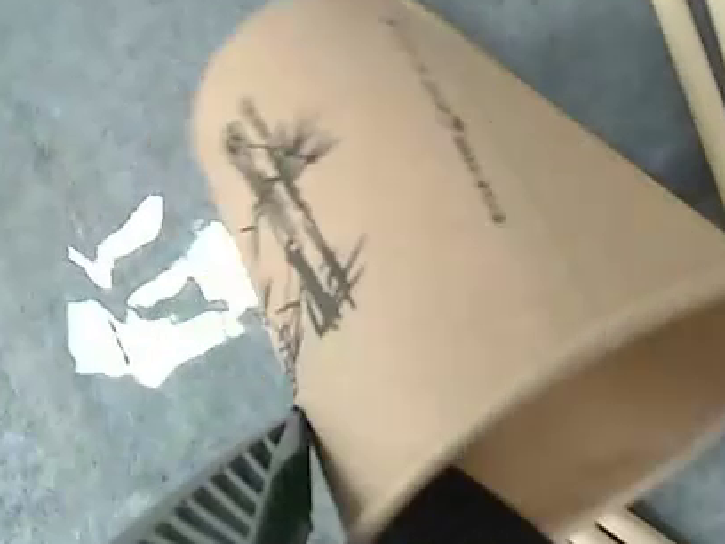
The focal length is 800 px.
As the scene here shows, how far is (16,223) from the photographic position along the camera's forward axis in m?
0.242

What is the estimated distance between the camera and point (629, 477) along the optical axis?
0.475 feet

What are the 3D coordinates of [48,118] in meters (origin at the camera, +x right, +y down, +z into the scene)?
(-0.091, -0.044, 0.235)

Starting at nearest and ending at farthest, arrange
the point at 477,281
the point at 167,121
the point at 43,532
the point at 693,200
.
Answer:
the point at 477,281
the point at 693,200
the point at 167,121
the point at 43,532

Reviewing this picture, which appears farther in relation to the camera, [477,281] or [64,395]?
[64,395]

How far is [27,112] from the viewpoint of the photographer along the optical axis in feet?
0.786

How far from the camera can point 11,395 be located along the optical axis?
0.803ft

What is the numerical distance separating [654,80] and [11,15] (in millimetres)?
185

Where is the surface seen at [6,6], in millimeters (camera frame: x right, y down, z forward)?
(-106, -79, 243)

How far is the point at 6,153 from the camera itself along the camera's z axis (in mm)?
244

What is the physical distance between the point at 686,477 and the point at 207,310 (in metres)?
0.122

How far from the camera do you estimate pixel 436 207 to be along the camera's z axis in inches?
4.50

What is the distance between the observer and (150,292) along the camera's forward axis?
0.720 ft

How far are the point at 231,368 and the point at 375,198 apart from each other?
0.330 ft

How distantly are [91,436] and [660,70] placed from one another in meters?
0.176

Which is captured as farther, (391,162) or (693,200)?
(693,200)

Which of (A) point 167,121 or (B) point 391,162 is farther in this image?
(A) point 167,121

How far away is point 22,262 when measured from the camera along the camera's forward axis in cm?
24.1

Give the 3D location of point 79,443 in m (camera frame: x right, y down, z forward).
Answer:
(-0.082, 0.049, 0.232)

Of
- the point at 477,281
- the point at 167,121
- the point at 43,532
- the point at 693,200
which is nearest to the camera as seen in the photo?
the point at 477,281

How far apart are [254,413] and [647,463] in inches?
3.90

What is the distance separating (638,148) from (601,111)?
0.036 ft

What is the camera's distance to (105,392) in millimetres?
227
